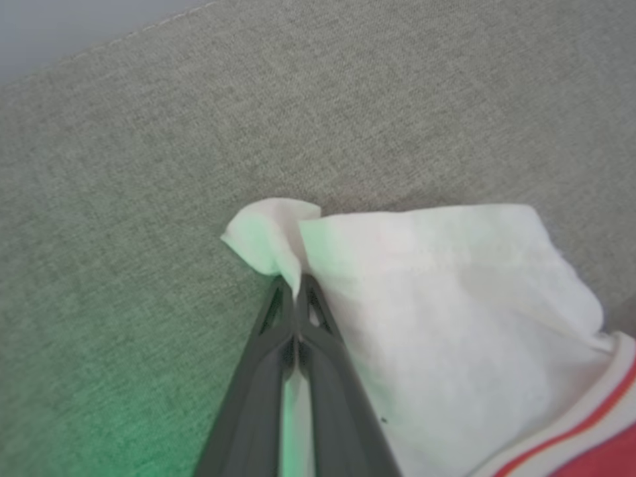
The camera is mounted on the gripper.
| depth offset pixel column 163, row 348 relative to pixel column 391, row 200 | -20 mm |
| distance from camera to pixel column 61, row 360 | 97 mm |
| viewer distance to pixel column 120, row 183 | 107 mm |
